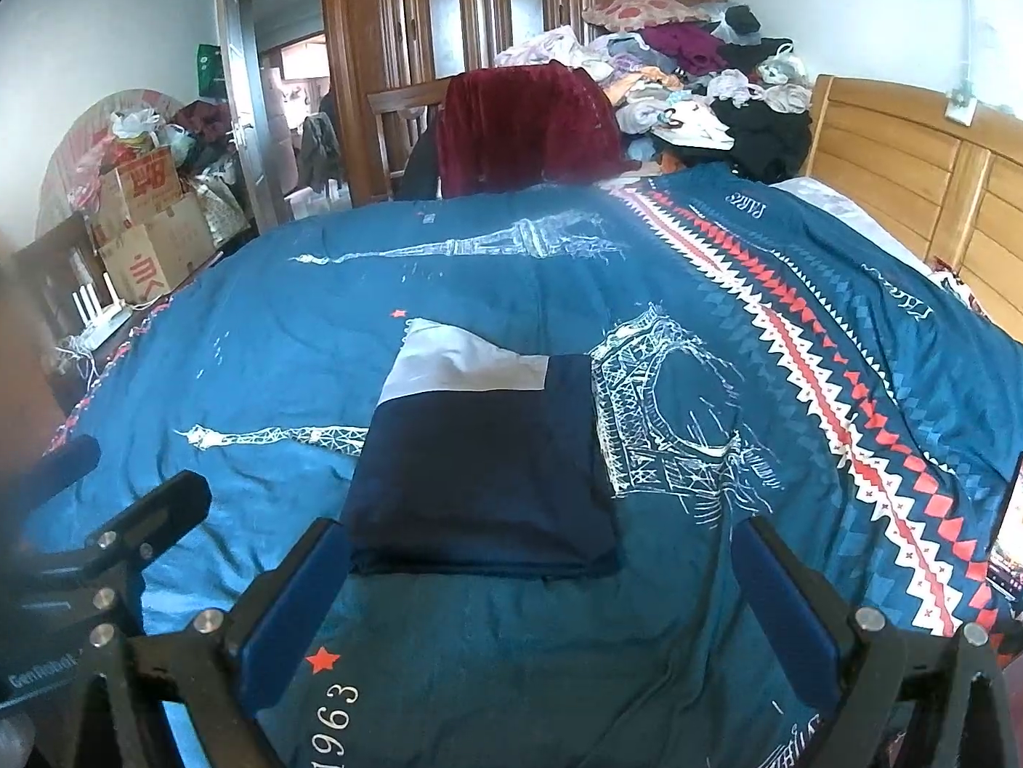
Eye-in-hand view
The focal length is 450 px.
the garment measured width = 24.9 cm
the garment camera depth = 43.1 cm
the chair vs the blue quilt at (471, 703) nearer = The blue quilt
